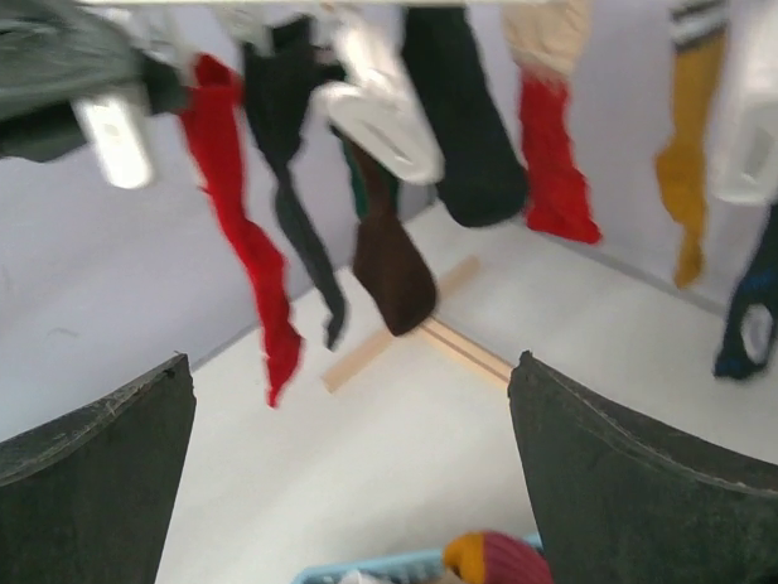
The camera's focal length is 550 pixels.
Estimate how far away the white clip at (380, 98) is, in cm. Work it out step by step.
True span ≈ 2.7 cm
Opposite edges: (338, 127), (408, 80)
Span in the image = √((408 − 338)² + (127 − 80)²) = 84 px
Depth = focal length × true span ÷ span in the image = 550 × 2.7 ÷ 84 = 17.7 cm
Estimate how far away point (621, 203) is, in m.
0.673
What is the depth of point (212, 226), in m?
0.731
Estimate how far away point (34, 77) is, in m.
0.174
